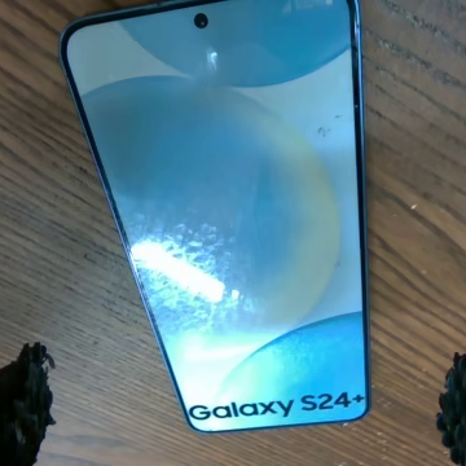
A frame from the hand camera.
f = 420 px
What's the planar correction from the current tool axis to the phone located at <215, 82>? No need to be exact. left: 1 cm and up: 6 cm
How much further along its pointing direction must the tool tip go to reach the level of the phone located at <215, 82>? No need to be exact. 4 cm
